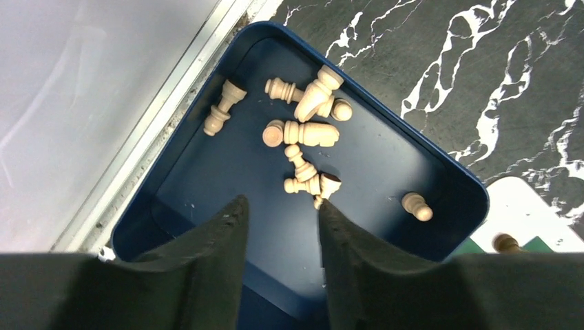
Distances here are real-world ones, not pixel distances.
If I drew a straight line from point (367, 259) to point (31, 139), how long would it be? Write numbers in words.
Twenty centimetres.
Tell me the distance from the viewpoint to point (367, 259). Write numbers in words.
Seven centimetres.
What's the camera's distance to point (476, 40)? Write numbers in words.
Twenty-one centimetres.
